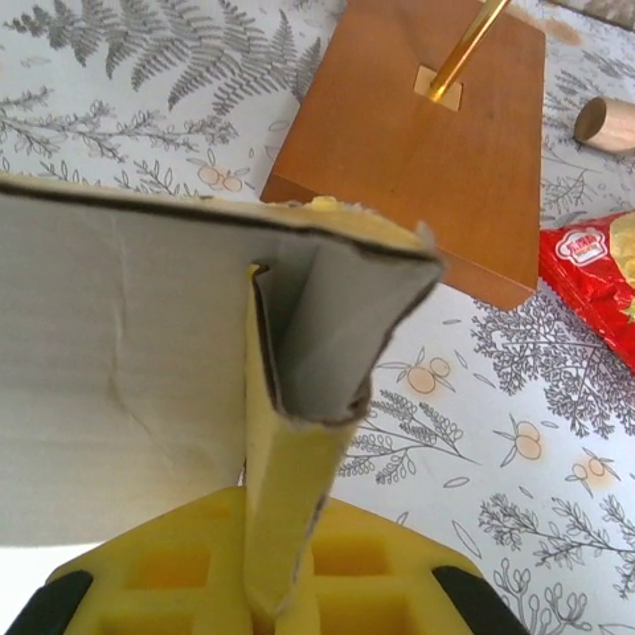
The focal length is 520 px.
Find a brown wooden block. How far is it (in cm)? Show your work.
Position in the image: (369, 142)
Opposite edges: (316, 75), (538, 177)
Apparent span = sqrt((538 - 316)**2 + (177 - 75)**2) = 244 px
Physical span ~ 11.7 cm
Depth = focal length * physical span / apparent span = 520 * 11.7 / 244 = 24.9 cm
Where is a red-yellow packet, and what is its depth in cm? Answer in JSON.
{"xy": [607, 265], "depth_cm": 22.5}
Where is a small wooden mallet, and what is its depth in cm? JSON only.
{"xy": [615, 126], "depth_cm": 28.4}
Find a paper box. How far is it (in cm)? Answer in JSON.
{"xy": [119, 416], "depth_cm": 9.1}
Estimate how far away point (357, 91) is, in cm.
24.2
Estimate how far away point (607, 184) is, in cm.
29.2
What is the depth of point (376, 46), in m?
0.264
